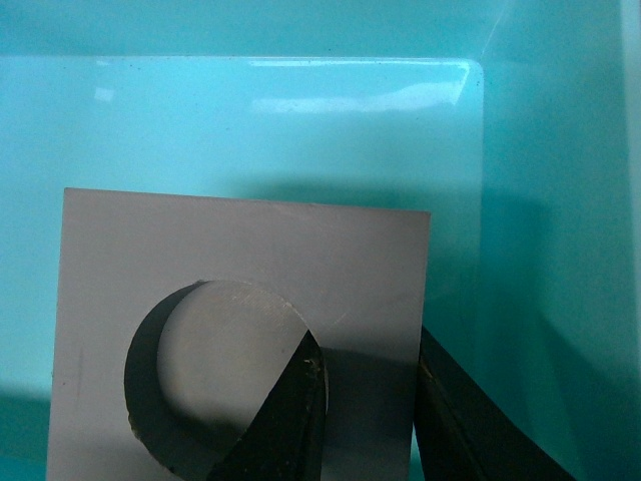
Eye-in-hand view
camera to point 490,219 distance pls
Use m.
0.171 metres.
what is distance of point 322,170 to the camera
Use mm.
195 millimetres from the camera.
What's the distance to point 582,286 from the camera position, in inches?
3.9 inches or so.
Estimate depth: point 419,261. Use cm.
The camera is 8.6 centimetres from point 419,261.
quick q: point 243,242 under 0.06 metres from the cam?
no
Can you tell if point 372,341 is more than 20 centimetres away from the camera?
no
